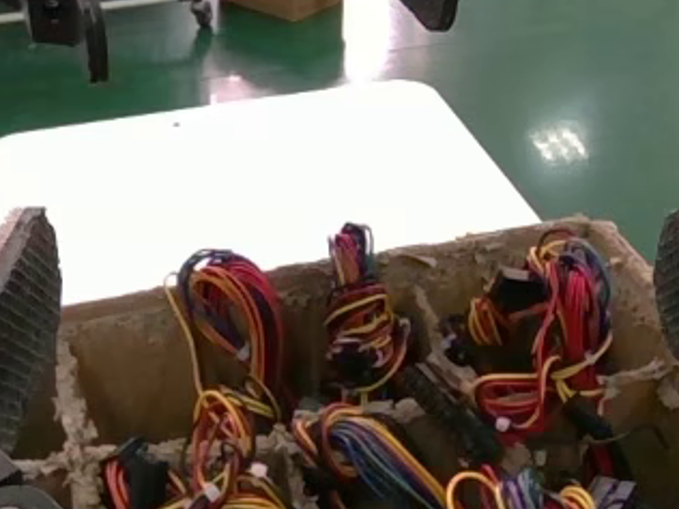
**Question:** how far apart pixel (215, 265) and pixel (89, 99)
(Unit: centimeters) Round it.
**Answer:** The actual distance between pixel (215, 265) and pixel (89, 99) is close to 220 cm.

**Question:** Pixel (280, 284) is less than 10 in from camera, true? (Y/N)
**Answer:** N

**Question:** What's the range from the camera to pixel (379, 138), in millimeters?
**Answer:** The camera sees pixel (379, 138) at a depth of 1077 mm.

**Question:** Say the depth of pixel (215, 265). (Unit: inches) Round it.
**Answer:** Along the camera's viewing axis, pixel (215, 265) is 18 in out.

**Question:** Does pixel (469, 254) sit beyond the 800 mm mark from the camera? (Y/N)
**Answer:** N

